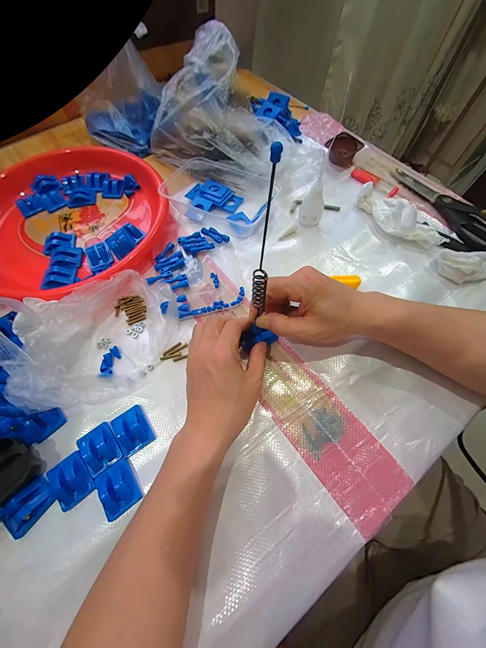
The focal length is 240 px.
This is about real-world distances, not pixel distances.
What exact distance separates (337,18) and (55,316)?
3.682 ft

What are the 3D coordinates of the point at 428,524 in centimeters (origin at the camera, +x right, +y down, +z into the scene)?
(26.4, 28.5, 34.7)

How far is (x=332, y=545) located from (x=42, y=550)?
27.4 cm

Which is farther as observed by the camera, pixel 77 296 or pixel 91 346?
pixel 91 346

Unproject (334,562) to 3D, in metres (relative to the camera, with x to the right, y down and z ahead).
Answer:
(0.084, 0.217, 0.222)

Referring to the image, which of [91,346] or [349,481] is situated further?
[91,346]

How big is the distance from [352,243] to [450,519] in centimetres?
41.9

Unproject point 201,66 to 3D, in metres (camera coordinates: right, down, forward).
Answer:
(-0.062, -0.381, 0.360)

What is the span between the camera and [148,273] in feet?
1.173

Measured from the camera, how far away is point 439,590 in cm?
21.6

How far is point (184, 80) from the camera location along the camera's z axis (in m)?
0.379

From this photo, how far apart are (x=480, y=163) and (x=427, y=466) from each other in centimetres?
209.2

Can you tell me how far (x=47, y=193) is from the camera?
40.6 cm

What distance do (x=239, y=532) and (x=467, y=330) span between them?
0.300 meters

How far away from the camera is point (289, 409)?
277 mm

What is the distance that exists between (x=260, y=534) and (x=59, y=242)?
457mm

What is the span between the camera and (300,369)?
0.295 metres

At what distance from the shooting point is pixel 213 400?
0.739ft

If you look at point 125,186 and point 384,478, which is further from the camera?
point 125,186

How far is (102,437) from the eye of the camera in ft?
0.847

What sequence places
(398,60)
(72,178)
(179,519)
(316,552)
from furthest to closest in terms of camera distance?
1. (398,60)
2. (72,178)
3. (316,552)
4. (179,519)

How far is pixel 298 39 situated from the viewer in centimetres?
80.1

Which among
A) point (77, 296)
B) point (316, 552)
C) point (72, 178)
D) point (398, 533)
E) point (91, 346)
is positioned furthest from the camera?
point (72, 178)
